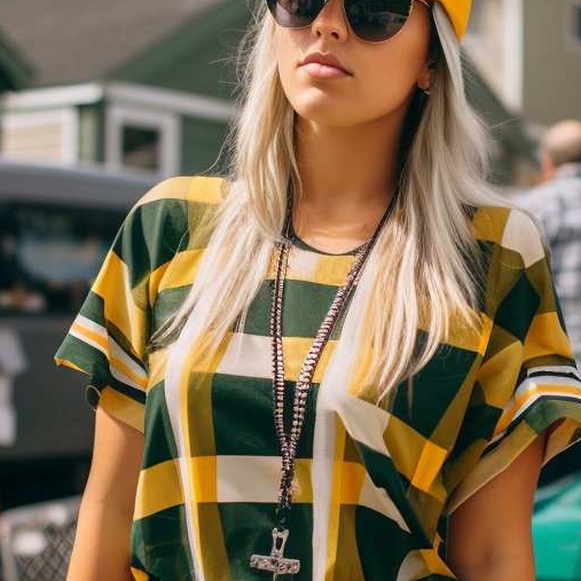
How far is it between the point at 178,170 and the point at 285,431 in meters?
14.1

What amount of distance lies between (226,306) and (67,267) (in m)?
5.88

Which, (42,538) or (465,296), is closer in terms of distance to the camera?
(465,296)

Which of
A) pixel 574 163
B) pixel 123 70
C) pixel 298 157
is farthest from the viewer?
pixel 123 70

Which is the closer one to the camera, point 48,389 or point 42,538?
point 42,538

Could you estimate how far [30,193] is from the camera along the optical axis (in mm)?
6934

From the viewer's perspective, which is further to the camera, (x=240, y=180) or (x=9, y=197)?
(x=9, y=197)

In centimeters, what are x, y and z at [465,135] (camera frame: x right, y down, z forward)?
(22, -19, 155)

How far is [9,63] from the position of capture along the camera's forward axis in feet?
44.0

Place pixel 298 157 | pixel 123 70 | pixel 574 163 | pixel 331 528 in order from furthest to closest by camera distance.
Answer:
1. pixel 123 70
2. pixel 574 163
3. pixel 298 157
4. pixel 331 528

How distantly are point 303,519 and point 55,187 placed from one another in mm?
5968

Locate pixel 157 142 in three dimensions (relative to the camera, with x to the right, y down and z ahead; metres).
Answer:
(-1.62, -1.80, 15.36)

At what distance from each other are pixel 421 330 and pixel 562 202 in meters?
3.23

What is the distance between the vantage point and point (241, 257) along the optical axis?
4.78 feet

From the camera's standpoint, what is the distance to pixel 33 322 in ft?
22.6

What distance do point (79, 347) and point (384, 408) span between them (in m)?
0.38

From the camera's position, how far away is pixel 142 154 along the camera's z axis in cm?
1533

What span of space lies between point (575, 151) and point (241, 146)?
327 centimetres

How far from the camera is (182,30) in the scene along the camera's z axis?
1532cm

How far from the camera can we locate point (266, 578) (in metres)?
1.34

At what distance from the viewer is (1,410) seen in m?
6.49

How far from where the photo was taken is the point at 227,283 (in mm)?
1428

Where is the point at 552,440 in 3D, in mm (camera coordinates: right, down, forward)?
(310, 177, 1427)
